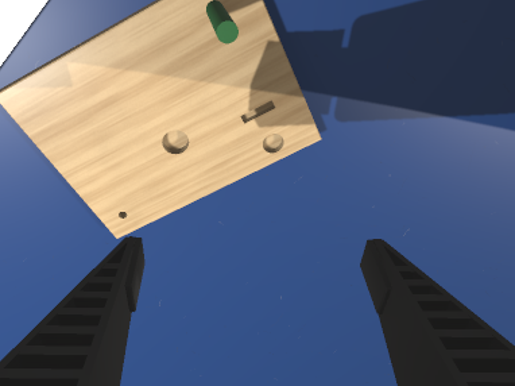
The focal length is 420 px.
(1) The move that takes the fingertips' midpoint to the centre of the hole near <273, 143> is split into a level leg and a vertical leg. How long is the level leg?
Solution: 29 millimeters
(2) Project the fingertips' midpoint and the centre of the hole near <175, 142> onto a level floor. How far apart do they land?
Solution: 22 millimeters
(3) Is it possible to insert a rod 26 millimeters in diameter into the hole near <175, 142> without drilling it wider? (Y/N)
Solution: N
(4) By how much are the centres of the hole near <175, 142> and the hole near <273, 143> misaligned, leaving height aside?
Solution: 47 millimeters
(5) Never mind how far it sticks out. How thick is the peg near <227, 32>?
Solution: 7 millimeters
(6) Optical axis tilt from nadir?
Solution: 36°
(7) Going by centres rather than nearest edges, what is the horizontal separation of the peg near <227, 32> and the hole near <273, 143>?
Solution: 68 millimeters
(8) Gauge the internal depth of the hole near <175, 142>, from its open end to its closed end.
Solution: 5 millimeters
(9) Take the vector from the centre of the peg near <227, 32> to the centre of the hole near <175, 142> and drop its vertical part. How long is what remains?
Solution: 62 millimeters
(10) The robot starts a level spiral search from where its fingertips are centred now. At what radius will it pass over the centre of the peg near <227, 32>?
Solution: 51 millimeters
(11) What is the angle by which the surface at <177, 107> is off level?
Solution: 0°
